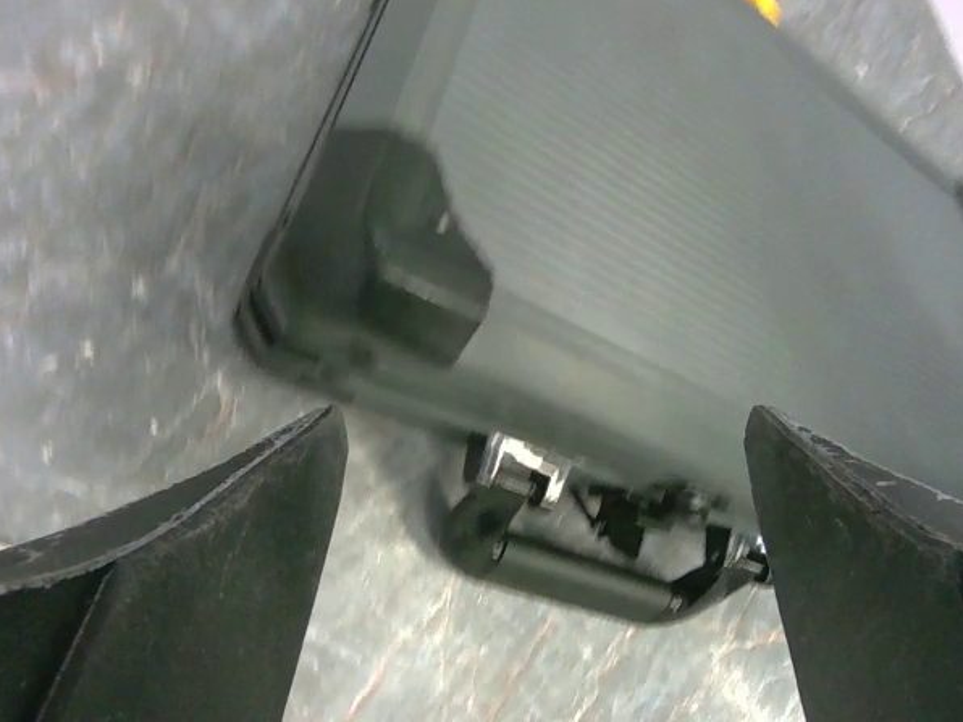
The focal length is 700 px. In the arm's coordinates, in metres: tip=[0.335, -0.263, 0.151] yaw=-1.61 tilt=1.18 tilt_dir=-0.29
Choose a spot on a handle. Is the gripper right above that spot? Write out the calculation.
Handle: pixel (585, 561)
Going straight down, the gripper lands at: (353, 456)
Gap right in the image ≈ 0.094 m
Gap up in the image ≈ -0.042 m
Image right, in the arm's axes = (cos(yaw), sin(yaw)) = (cos(-1.61), sin(-1.61)) = (-0.039, -0.999)
Image up, in the arm's axes = (-sin(yaw), cos(yaw)) = (0.999, -0.039)
Move = gap right · image right + gap up · image up = 0.094 · (-0.039, -0.999) + (-0.042) · (0.999, -0.039) = (-0.046, -0.092) m
New position = tip + move = (0.335, -0.263) + (-0.046, -0.092) = (0.289, -0.355) m
Distance to move = √((-0.046)² + (-0.092)²) = 0.103 m
Lined up (within 0.02 m)? 0.103 ≥ 0.02, so no
